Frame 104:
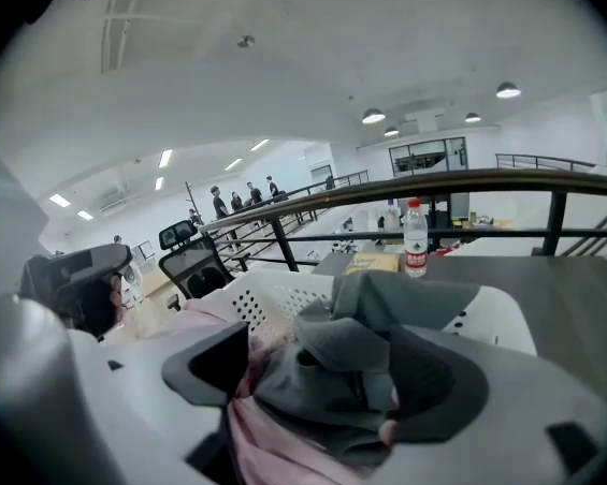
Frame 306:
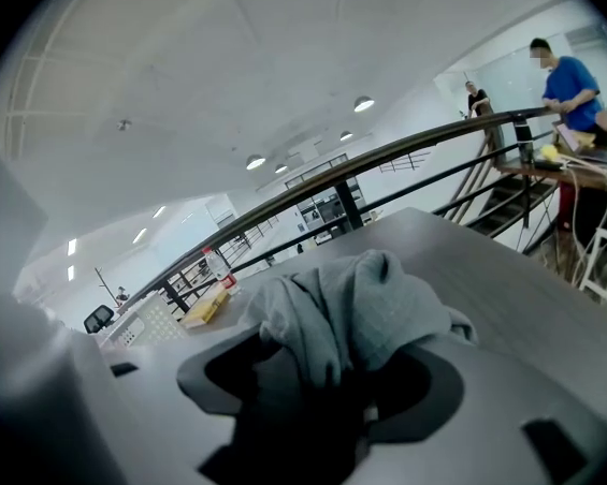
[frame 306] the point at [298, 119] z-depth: 4.30 m
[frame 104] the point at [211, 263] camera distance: 1.38 m
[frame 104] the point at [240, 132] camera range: 2.31 m
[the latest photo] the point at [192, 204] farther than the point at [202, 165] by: 1.59 m
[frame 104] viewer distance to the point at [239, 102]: 2.10 m
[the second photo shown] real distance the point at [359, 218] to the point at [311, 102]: 4.77 m
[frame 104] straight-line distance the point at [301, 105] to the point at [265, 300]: 4.24 m
